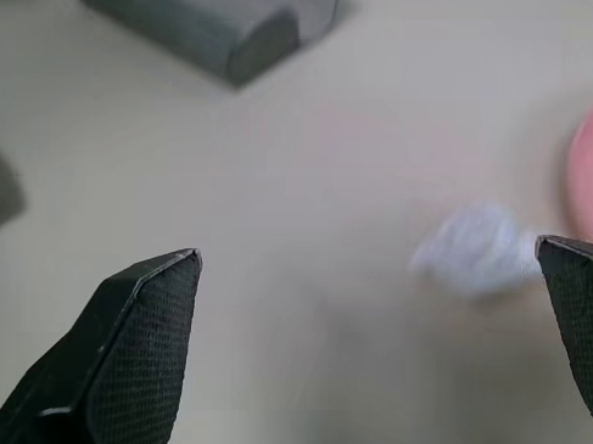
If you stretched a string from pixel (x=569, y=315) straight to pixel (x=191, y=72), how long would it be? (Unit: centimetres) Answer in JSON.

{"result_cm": 25}

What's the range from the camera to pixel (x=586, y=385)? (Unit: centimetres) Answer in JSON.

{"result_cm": 8}

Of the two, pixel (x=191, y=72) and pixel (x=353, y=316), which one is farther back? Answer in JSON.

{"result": "pixel (x=191, y=72)"}

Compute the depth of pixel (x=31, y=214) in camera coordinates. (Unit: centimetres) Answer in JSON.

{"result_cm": 22}

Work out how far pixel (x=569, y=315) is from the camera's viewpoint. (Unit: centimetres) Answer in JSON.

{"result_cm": 8}

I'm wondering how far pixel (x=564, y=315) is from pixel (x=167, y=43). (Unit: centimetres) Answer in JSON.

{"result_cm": 28}

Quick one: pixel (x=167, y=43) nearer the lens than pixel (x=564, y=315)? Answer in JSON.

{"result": false}

